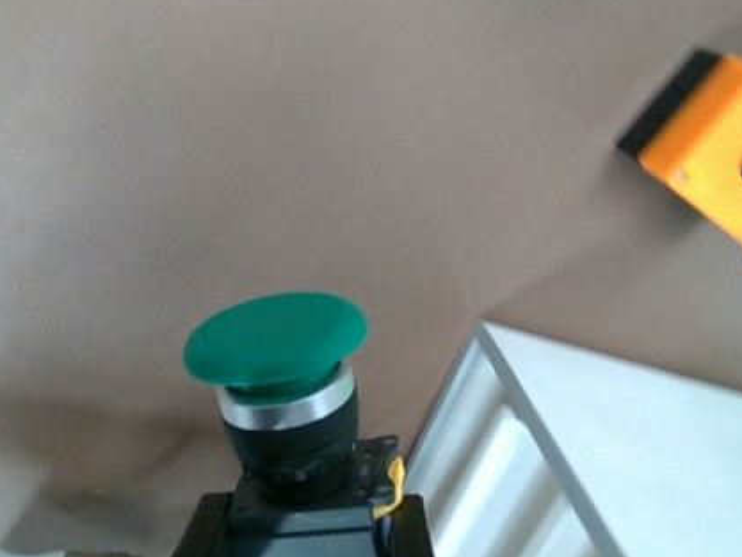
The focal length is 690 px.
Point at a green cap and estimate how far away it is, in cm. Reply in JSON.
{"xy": [274, 347], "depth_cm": 14.3}
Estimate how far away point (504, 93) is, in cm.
39.4
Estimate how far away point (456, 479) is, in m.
0.447
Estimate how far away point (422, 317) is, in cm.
46.1
